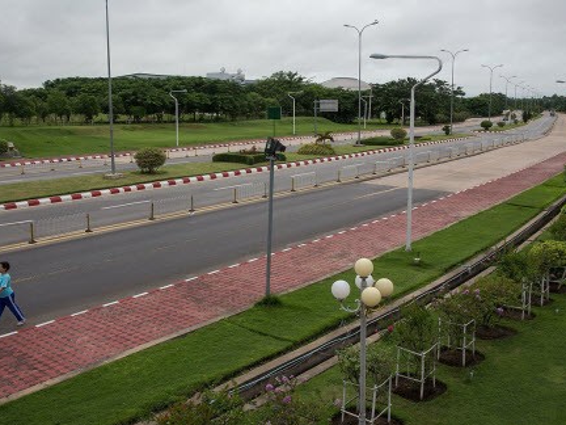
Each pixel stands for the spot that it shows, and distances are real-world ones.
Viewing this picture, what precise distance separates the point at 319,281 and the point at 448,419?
6.15m

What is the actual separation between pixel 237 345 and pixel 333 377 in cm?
186

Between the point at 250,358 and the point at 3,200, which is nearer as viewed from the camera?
the point at 250,358

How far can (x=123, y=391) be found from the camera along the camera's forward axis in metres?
8.94

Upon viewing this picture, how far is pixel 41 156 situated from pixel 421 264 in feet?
120

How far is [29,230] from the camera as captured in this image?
64.3 ft

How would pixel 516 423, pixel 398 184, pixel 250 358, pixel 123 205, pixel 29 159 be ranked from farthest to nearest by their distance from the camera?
pixel 29 159, pixel 398 184, pixel 123 205, pixel 250 358, pixel 516 423

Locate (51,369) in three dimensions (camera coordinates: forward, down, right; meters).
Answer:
(9.70, 2.60, -3.84)

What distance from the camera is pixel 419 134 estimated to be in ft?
241

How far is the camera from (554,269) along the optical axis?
1463 cm

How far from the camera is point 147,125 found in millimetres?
67000

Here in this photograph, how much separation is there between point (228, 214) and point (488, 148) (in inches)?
1506

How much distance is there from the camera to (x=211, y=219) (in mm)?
22060

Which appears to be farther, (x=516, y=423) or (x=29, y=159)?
(x=29, y=159)

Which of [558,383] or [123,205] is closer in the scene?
[558,383]

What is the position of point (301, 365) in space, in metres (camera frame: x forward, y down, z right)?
(10.18, 2.65, 0.33)

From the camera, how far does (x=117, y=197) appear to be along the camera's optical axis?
26672 mm

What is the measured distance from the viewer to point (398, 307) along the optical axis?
12694mm

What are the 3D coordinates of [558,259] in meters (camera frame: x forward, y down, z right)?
(13.69, 1.08, 6.43)

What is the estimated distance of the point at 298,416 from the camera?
7104mm

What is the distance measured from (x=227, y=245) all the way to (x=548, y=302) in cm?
916

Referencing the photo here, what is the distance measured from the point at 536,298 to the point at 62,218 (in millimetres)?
15636

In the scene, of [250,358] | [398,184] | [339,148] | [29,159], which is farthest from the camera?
[339,148]
